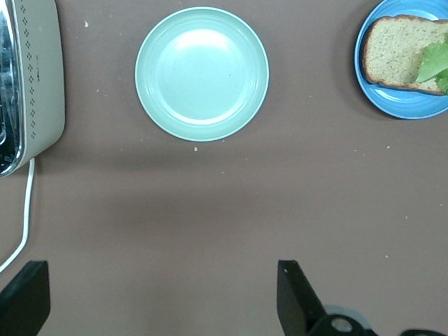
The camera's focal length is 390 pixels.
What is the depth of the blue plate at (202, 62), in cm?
57.8
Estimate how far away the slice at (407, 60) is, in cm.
57.7
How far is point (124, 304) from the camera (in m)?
0.658
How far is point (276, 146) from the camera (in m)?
0.619
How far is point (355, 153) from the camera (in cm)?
62.6
